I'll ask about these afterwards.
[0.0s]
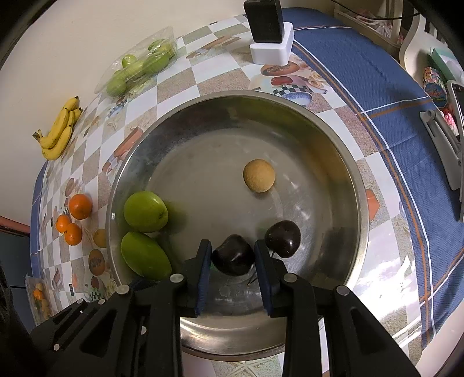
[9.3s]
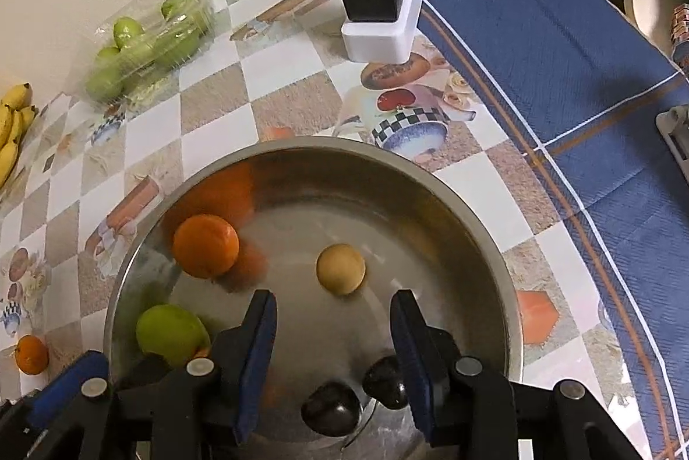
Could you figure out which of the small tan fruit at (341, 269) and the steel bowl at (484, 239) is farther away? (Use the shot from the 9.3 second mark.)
The small tan fruit.

